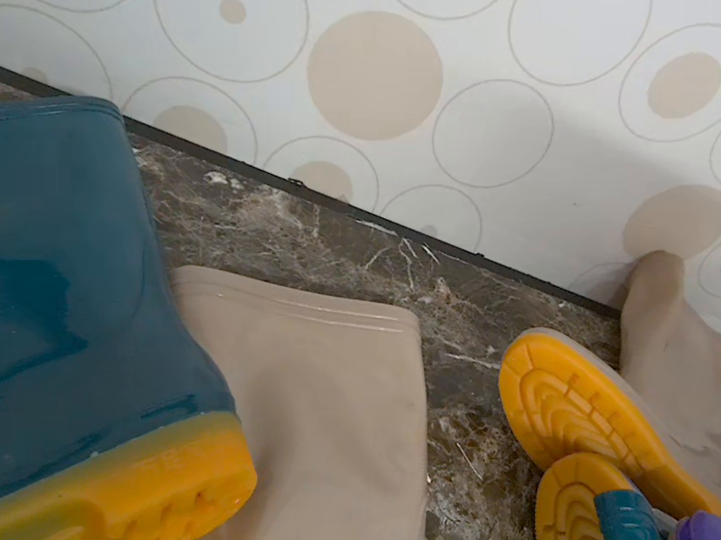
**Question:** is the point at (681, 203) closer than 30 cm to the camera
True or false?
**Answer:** false

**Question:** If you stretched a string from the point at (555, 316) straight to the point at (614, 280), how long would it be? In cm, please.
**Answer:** As the crow flies, the point at (555, 316) to the point at (614, 280) is 11.9 cm.

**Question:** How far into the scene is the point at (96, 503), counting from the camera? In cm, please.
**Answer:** In camera coordinates, the point at (96, 503) has a depth of 22.3 cm.

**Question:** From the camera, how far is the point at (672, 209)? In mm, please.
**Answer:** The point at (672, 209) sits 537 mm from the camera.

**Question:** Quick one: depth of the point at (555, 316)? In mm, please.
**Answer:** The point at (555, 316) has a depth from the camera of 541 mm.

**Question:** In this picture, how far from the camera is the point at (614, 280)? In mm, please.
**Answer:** The point at (614, 280) appears at a camera distance of 611 mm.

